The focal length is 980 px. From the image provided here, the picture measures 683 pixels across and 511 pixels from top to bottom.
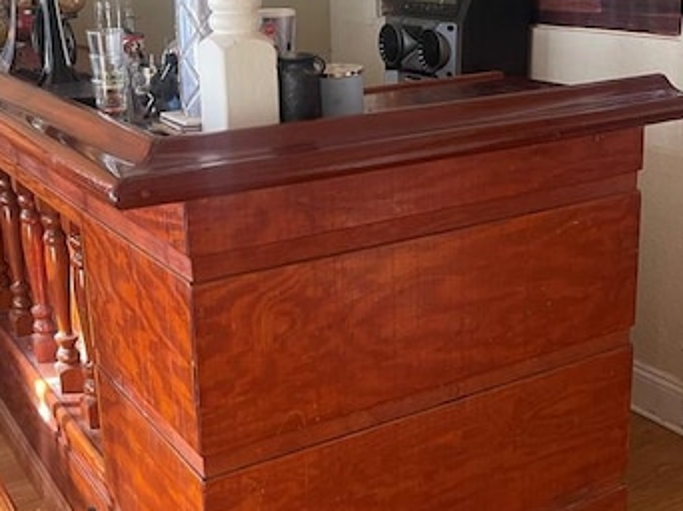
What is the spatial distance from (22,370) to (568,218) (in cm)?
132

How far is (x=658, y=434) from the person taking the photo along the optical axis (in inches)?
97.3

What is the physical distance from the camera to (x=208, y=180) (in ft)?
3.92

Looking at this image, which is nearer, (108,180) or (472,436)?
(108,180)

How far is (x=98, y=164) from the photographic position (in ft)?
3.99

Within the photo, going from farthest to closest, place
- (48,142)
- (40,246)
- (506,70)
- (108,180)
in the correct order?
(506,70) → (40,246) → (48,142) → (108,180)

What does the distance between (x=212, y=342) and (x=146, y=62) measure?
2.82 ft

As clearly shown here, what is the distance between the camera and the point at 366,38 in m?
3.40

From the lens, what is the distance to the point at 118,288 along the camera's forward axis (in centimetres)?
150

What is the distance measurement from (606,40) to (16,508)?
1811 millimetres

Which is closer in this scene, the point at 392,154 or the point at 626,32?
the point at 392,154

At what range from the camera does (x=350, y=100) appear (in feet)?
4.78

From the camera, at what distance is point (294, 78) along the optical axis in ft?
4.54

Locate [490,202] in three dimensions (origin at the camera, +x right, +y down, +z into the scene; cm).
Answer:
(23, -8, 151)

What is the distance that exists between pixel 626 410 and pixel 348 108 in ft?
2.59

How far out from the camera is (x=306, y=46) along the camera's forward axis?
11.8ft

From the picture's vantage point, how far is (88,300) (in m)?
1.65

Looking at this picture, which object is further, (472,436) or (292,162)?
(472,436)

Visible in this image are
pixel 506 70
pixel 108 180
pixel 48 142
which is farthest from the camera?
pixel 506 70

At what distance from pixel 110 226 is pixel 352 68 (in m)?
0.44

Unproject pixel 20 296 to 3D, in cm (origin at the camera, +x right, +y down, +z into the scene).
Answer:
(-77, 10, 235)

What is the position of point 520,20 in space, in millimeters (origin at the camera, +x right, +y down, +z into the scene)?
(496, -651, 2683)

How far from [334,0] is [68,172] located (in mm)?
2406
